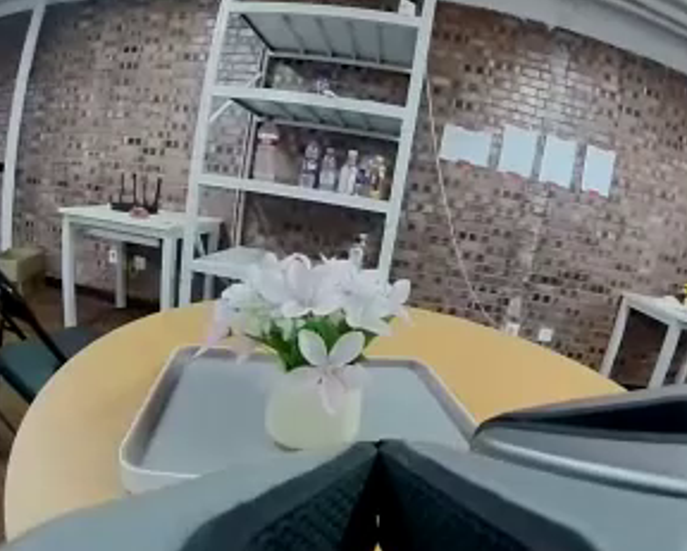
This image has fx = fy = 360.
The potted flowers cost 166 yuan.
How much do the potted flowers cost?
The potted flowers cost 166 yuan.
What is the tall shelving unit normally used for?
It is used for storing or displaying items.
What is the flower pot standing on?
On a grey tray
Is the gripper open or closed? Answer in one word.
Closed
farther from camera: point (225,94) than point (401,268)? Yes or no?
no
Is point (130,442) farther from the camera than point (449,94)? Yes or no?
no
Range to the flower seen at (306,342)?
approx. 0.31 m
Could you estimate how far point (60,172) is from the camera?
approx. 2.48 m
